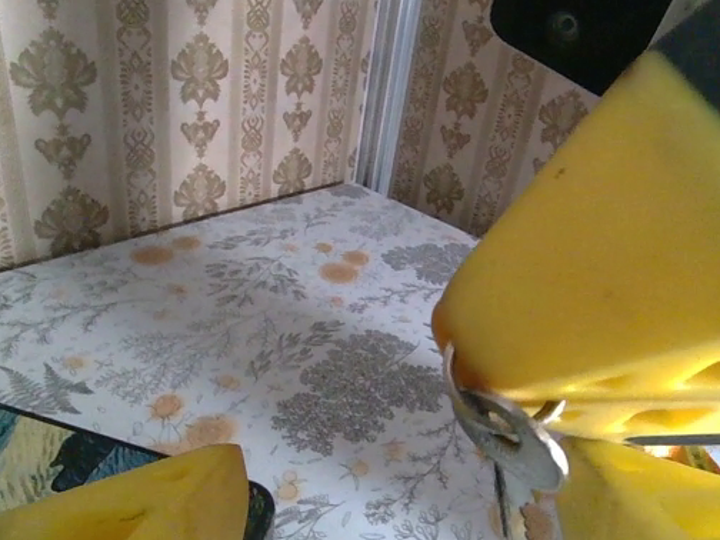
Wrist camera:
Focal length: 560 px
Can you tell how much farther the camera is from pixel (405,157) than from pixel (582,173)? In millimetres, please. about 758 mm
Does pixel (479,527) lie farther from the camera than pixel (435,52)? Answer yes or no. no
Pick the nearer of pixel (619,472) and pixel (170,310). pixel (619,472)
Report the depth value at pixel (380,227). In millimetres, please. about 687 mm
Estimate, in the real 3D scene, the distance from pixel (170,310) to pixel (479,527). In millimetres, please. about 299 mm
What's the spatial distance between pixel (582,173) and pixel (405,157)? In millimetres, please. about 775 mm
